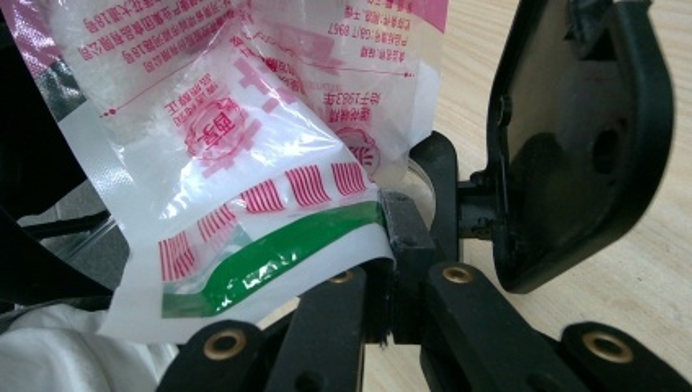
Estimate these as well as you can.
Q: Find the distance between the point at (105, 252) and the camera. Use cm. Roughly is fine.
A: 121cm
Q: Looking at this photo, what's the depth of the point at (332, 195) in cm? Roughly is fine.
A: 10cm
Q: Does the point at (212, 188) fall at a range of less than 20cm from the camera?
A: Yes
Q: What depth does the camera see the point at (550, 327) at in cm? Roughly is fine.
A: 17cm
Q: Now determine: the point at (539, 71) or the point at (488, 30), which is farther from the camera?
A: The point at (488, 30)
